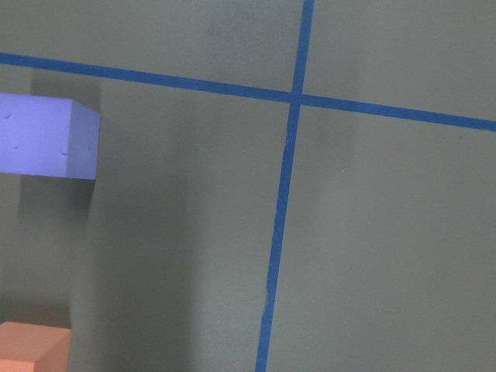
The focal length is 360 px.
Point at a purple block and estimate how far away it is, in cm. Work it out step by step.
Location: (49, 135)
Opposite edges: (44, 175), (51, 97)
Size in the image = sqrt((51 - 44)^2 + (175 - 97)^2) = 78 px
Physical size: about 5.9 cm
Distance = focal length * physical size / size in the image = 360 * 5.9 / 78 = 27.2 cm
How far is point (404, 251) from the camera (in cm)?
34.5
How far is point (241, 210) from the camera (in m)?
0.338
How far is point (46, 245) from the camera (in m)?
0.328
